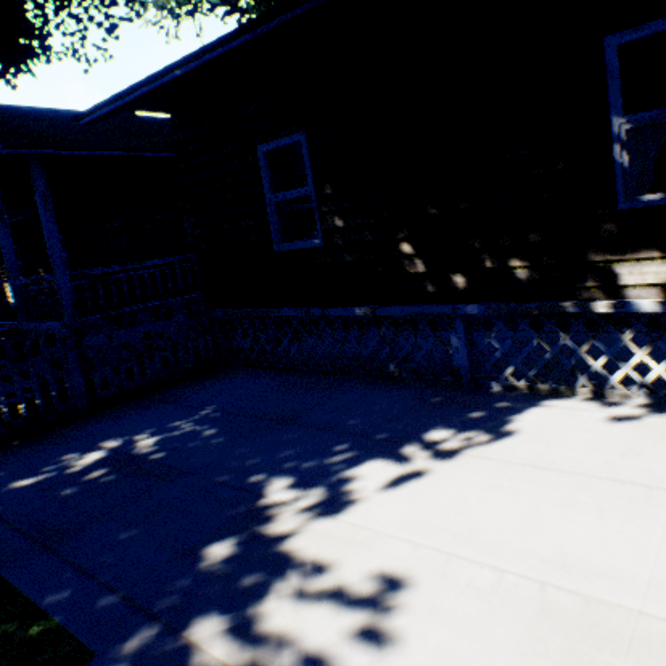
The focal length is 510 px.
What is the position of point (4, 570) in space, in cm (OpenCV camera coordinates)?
(-241, 174, 441)

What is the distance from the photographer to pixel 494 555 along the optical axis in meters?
3.27

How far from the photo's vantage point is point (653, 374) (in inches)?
189

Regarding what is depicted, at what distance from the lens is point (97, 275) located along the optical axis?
21.4 m

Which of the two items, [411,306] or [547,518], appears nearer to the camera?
[547,518]

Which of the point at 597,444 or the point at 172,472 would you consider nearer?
the point at 597,444

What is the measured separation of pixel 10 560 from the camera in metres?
4.53

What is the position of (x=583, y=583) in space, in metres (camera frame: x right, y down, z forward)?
(1.42, 1.40, 2.87)

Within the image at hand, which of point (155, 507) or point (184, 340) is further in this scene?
point (184, 340)

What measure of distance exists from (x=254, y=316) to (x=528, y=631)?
685 cm

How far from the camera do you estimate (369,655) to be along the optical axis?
9.13 feet

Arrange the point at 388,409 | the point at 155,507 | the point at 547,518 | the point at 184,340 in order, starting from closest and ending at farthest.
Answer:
the point at 547,518 → the point at 155,507 → the point at 388,409 → the point at 184,340

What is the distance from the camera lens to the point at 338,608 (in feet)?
10.4

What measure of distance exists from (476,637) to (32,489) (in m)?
4.87

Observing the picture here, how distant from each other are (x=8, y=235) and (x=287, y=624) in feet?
41.1

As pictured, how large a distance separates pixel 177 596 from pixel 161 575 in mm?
320

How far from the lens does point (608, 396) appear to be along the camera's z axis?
516 cm

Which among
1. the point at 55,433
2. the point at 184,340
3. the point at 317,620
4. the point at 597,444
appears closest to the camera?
the point at 317,620

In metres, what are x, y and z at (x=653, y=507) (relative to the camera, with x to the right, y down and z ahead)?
(2.18, 1.18, 3.34)

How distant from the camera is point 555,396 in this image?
5.49 m

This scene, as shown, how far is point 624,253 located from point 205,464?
4692mm

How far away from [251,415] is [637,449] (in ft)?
14.6

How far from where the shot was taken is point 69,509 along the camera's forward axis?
5220 millimetres
